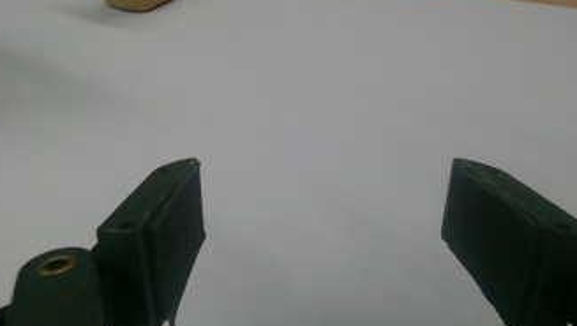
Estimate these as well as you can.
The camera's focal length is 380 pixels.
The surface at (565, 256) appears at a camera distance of 6.6 cm.
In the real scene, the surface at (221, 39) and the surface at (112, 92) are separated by 10.4 cm, point to point.
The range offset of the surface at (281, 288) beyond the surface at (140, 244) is 9.0 cm.
